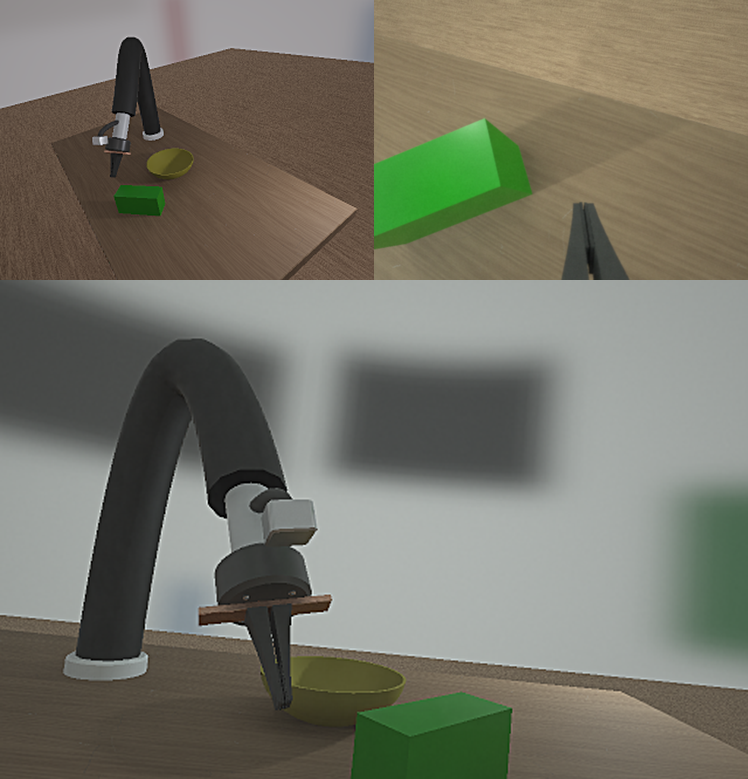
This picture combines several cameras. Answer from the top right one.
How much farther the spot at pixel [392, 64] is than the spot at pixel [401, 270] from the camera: 9.2cm.
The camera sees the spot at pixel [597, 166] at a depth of 17.2cm.
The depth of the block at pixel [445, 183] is 12.3cm.
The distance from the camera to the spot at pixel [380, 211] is 12.4cm.
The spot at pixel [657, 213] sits 15.2cm from the camera.
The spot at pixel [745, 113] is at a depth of 87.8cm.
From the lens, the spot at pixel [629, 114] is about 18.3cm away.
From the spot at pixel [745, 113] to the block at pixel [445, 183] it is 117.5cm.
